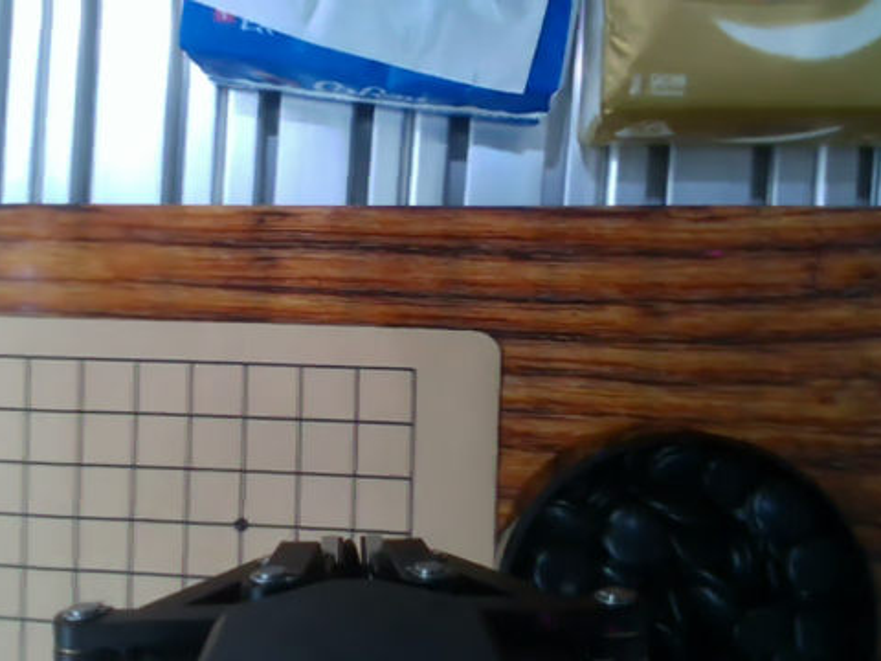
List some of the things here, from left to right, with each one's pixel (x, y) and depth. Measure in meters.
- blue tissue pack: [230, 50]; 0.307 m
- black bowl: [733, 551]; 0.294 m

